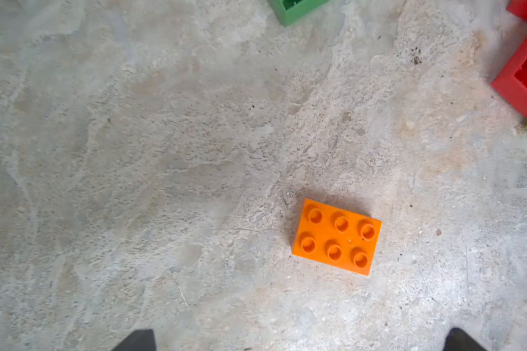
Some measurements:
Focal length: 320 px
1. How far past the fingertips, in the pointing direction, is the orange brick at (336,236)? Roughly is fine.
0.08 m
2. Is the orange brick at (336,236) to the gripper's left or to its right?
right
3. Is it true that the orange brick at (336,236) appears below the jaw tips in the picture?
no
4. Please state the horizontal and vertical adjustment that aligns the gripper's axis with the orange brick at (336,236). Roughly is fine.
0.02 m to the right, then 0.03 m down
